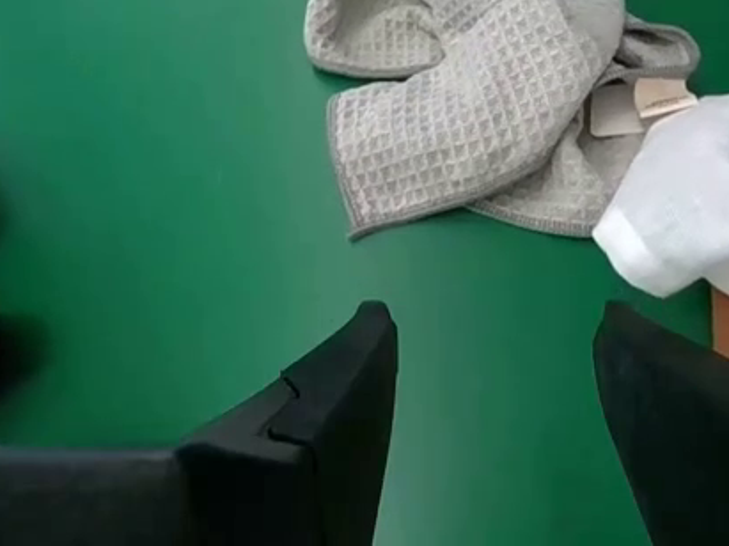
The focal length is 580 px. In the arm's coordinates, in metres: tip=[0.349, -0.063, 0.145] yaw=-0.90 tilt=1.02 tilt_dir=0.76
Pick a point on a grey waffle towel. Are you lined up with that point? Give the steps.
Grey waffle towel: at (470, 68)
Where the gripper would land, going straight down: (517, 503)
Offset right in the image ≈ -0.007 m
Offset up in the image ≈ 0.181 m
Image right, in the arm's axes = (cos(yaw), sin(yaw)) = (cos(-0.90), sin(-0.90)) = (0.622, -0.783)
Image up, in the arm's axes = (-sin(yaw), cos(yaw)) = (0.783, 0.622)
Move = offset right × image right + offset up × image up = -0.007 × (0.622, -0.783) + 0.181 × (0.783, 0.622) = (0.137, 0.118) m
Goal = tip + move = (0.349, -0.063) + (0.137, 0.118) = (0.486, 0.055) m
Length of the move = √(0.137² + 0.118²) = 0.181 m
Lined up (within 0.02 m)? 0.181 ≥ 0.02, so no
